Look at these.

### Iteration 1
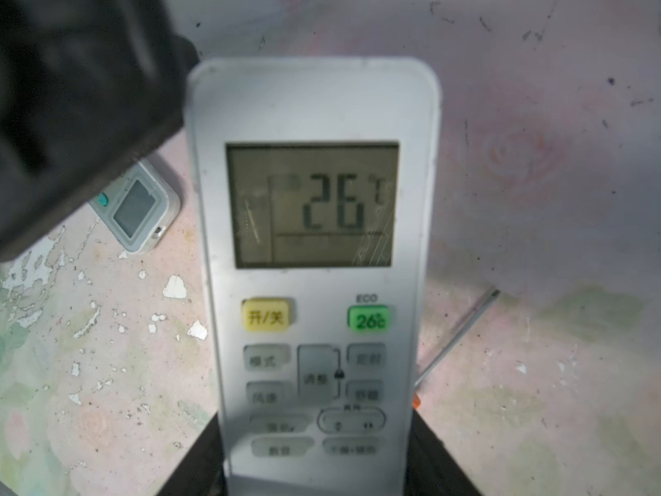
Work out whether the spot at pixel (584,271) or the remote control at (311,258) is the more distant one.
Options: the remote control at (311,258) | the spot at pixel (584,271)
the spot at pixel (584,271)
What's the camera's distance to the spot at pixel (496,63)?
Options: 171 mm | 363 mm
171 mm
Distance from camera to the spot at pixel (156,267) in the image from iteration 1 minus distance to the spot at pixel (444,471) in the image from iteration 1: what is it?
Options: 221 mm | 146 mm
146 mm
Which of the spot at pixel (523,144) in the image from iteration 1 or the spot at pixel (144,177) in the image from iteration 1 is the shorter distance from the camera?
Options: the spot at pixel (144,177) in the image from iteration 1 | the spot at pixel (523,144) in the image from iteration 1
the spot at pixel (523,144) in the image from iteration 1

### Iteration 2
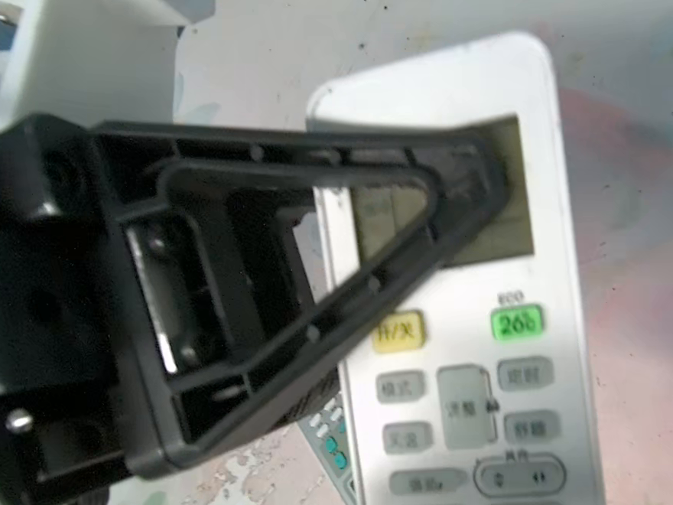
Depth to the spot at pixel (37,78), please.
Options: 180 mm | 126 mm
126 mm

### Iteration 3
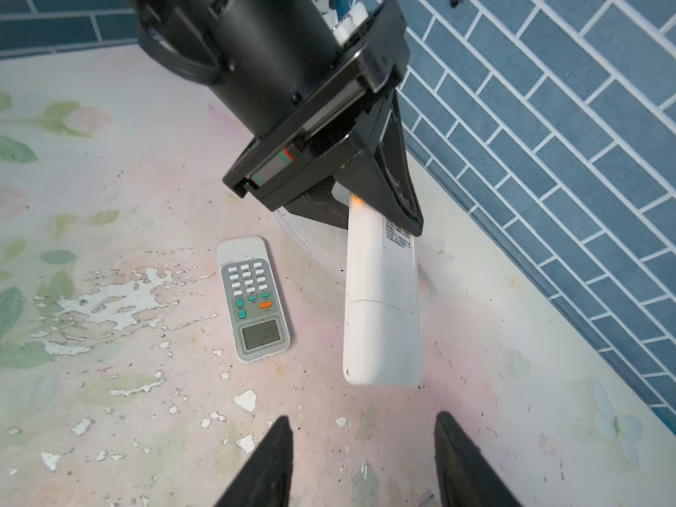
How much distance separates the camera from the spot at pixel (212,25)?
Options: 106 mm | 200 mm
106 mm
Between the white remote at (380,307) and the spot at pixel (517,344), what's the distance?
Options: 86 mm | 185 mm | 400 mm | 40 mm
400 mm
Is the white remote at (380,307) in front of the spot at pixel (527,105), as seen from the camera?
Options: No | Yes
Yes
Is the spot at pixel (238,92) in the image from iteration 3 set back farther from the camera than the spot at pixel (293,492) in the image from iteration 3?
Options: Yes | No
No
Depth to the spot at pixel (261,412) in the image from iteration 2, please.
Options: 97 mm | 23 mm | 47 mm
97 mm
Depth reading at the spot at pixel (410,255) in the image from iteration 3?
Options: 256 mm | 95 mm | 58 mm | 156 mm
156 mm
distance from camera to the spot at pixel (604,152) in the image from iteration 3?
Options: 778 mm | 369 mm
369 mm
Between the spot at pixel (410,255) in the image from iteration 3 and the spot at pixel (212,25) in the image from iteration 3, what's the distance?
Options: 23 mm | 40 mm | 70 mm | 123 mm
123 mm
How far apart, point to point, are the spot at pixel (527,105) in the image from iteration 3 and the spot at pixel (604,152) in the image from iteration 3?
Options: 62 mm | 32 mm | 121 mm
121 mm
